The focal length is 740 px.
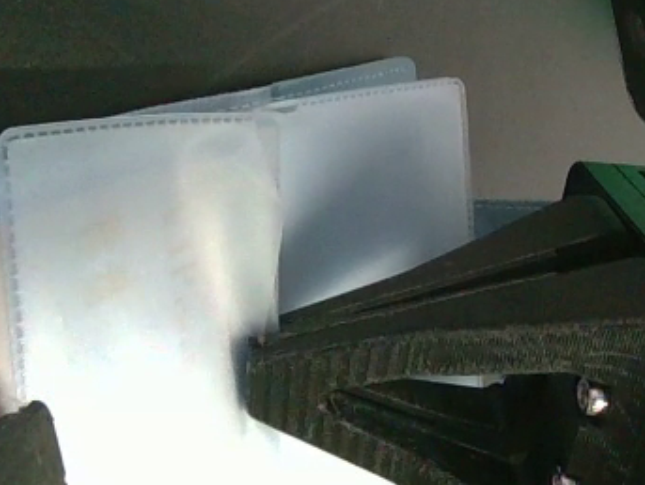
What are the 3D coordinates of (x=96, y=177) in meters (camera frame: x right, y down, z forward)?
(-0.032, -0.009, 0.109)

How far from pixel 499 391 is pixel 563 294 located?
0.109 feet

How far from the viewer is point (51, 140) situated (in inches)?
4.08

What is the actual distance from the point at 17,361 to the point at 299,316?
56 millimetres

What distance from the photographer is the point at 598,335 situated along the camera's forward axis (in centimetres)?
11.9

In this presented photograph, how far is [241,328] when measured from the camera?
0.136 m

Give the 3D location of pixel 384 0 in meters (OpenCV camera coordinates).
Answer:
(0.016, -0.061, 0.184)

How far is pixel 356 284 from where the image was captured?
161mm

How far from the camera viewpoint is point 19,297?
0.333 ft

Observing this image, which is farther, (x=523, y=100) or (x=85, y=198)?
(x=523, y=100)

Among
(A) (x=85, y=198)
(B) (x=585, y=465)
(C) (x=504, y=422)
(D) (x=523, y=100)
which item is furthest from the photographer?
(D) (x=523, y=100)

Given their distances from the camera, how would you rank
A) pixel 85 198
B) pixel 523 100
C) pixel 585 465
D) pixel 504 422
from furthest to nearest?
1. pixel 523 100
2. pixel 504 422
3. pixel 585 465
4. pixel 85 198

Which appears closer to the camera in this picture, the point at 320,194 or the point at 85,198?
the point at 85,198

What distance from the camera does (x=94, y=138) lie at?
0.356 feet

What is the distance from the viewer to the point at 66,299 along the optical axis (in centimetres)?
10.7

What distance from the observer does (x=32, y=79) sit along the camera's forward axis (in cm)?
11.2

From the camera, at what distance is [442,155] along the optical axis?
175 mm

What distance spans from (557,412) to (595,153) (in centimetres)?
22.8

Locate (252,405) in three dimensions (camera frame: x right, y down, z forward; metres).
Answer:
(-0.013, 0.030, 0.141)

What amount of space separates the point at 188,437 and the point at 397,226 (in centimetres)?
6.6

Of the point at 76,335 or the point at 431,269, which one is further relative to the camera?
the point at 431,269

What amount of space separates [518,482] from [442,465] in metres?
0.017
